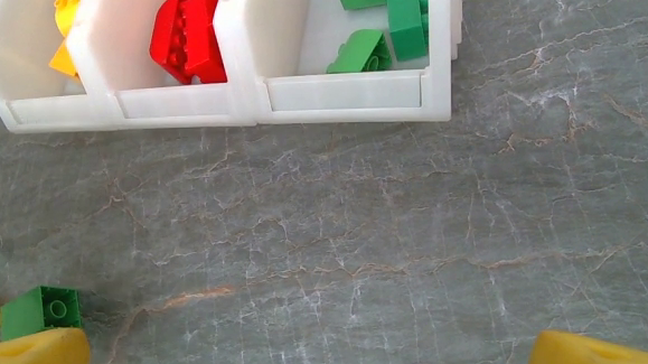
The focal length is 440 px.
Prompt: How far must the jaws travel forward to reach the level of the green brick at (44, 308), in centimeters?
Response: 16.2 cm

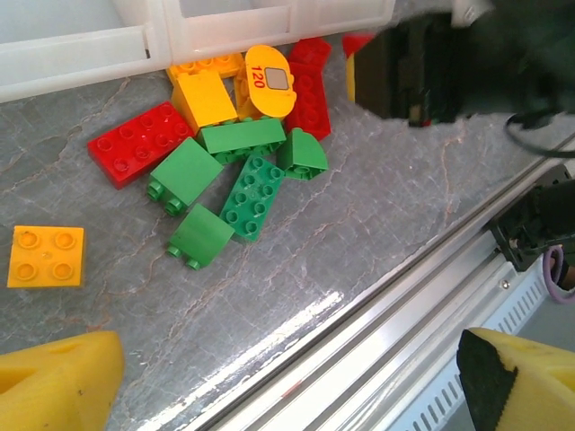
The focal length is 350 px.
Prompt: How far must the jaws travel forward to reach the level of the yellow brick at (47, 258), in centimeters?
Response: 8.4 cm

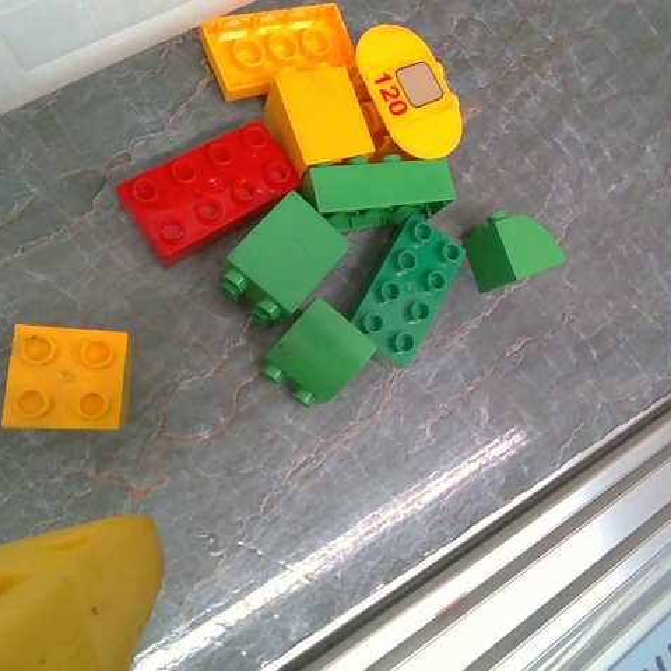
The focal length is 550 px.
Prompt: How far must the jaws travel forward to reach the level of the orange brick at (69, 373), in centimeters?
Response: 7.8 cm

